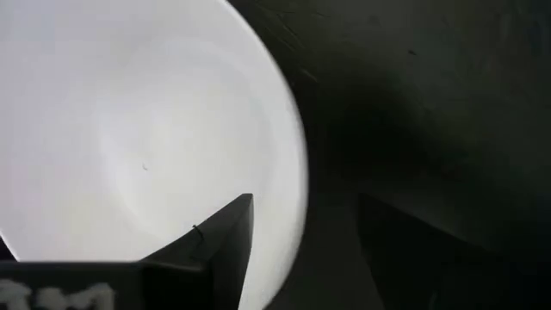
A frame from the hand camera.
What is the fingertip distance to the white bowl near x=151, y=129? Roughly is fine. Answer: I'd put it at 109 mm.
